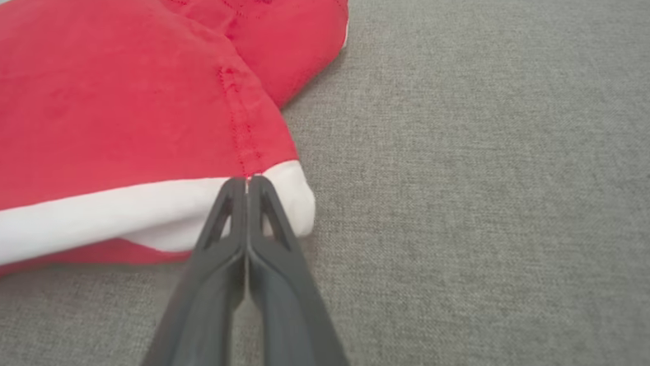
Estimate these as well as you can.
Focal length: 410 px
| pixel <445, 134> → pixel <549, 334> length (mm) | 85 |
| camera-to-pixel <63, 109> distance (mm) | 144 |
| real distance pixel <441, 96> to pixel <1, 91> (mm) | 194 |
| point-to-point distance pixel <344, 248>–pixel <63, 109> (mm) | 120 |
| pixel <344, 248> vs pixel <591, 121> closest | pixel <344, 248> |
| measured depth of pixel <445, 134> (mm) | 180 |
